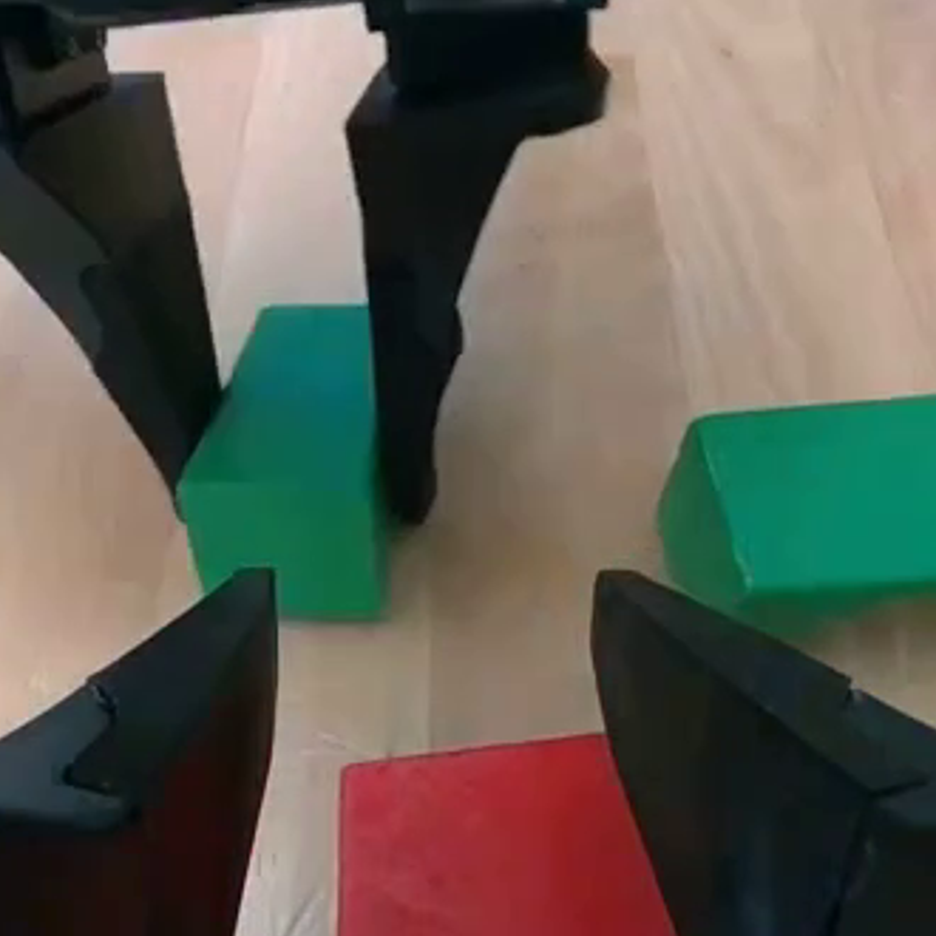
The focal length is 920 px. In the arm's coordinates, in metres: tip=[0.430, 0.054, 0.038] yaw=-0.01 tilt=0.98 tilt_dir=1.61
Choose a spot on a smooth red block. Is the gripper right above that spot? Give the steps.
Smooth red block: pixel (494, 863)
Spot straight below the gripper: (440, 741)
Gap right in the picture ≈ 0.006 m
Gap up in the picture ≈ -0.020 m
Picture right, in the arm's axes = (cos(yaw), sin(yaw)) = (cos(-0.01), sin(-0.01)) = (1.000, -0.010)
Picture up, in the arm's axes = (-sin(yaw), cos(yaw)) = (0.010, 1.000)
Move = gap right * picture right + gap up * picture up = 0.006 * (1.000, -0.010) + (-0.020) * (0.010, 1.000) = (0.006, -0.020) m
New position = tip + move = (0.430, 0.054) + (0.006, -0.020) = (0.436, 0.034) m
Distance to move = sqrt(0.006^2 + (-0.020)^2) = 0.021 m
Lined up (within 0.02 m)? 0.021 >= 0.02, so no
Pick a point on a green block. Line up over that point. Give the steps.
Green block: pixel (846, 509)
Spot straight below the gripper: (440, 741)
Gap right in the picture ≈ 0.057 m
Gap up in the picture ≈ 0.021 m
Picture right, in the arm's axes = (cos(yaw), sin(yaw)) = (cos(-0.01), sin(-0.01)) = (1.000, -0.010)
Picture up, in the arm's axes = (-sin(yaw), cos(yaw)) = (0.010, 1.000)
Move = gap right * picture right + gap up * picture up = 0.057 * (1.000, -0.010) + 0.021 * (0.010, 1.000) = (0.057, 0.020) m
New position = tip + move = (0.430, 0.054) + (0.057, 0.020) = (0.487, 0.074) m
Distance to move = sqrt(0.057^2 + 0.020^2) = 0.060 m
Lined up to begin with (within 0.02 m)? 0.060 >= 0.02, so no
